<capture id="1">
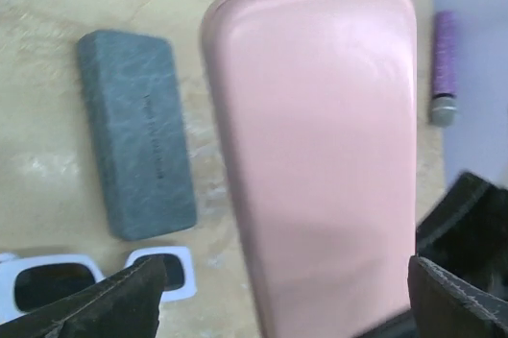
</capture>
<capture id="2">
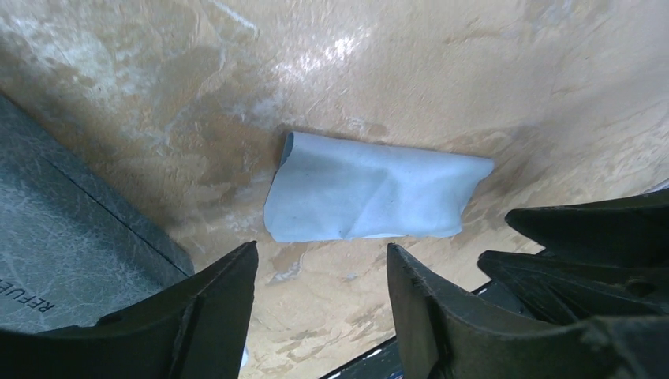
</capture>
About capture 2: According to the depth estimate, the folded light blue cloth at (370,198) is 18.2 cm from the camera.
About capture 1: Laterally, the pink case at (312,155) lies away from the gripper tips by 0.9 cm right.
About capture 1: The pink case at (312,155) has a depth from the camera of 13.3 cm.
